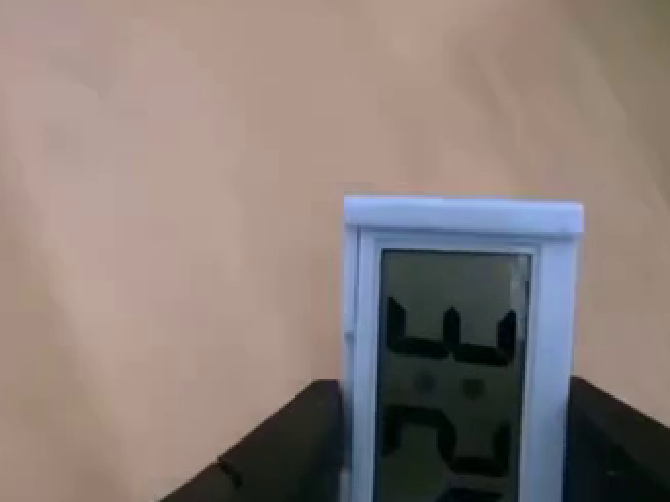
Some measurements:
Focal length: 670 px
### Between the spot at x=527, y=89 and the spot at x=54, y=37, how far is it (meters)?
0.113 m

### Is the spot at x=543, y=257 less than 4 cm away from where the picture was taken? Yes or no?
No

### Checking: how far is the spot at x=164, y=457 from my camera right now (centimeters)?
14.5 cm

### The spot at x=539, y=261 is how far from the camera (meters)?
0.093 m

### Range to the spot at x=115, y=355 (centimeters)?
15.1 cm

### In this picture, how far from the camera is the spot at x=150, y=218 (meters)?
0.157 m

